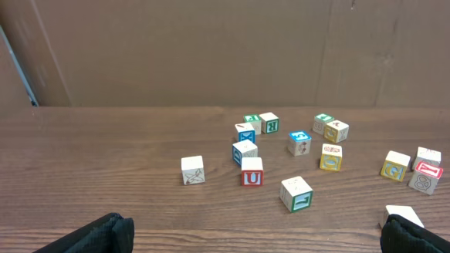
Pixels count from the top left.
Which piece, left or right, would the blue-edged cube seen at (299, 139) land in if the picture were sliced top to bottom at a point between the white cube seen at (193, 166) and the blue-edged cube seen at (299, 139)?
right
Which way would a fan aimed from the white cube seen at (193, 166) at the blue-edged cube seen at (299, 139) push the air, left or right as seen by the camera?
right
